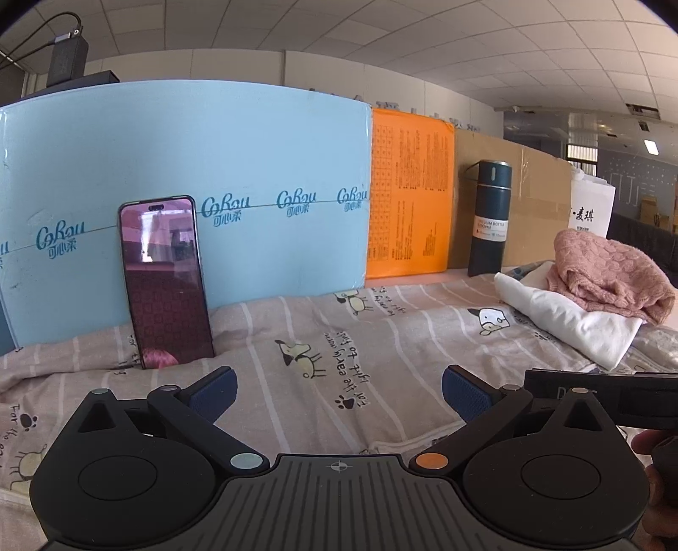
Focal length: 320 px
**Measure the straight-line distance from pixel <375, 27> to the dark-screened smartphone at pixel <165, 282>.**
372.3 centimetres

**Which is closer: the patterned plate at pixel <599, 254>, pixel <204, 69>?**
No patterned plate in this image

**Is the pale blue printed foam board at pixel <254, 169> nearer the camera than pixel <380, 35>, or is it the reverse?**
The pale blue printed foam board at pixel <254, 169>

